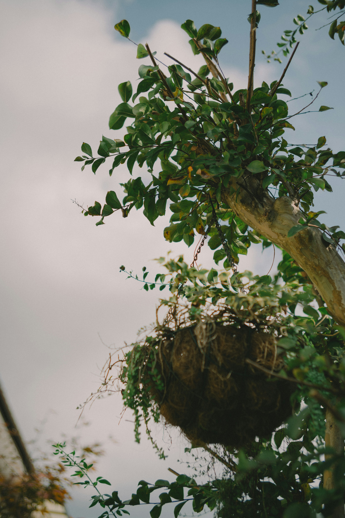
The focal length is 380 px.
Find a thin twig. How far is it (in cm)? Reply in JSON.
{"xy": [290, 378], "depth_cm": 65.3}
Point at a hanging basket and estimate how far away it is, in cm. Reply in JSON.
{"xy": [215, 380], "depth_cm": 86.5}
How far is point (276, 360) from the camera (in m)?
0.86
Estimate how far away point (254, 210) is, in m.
1.20
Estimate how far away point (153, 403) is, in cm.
97.5
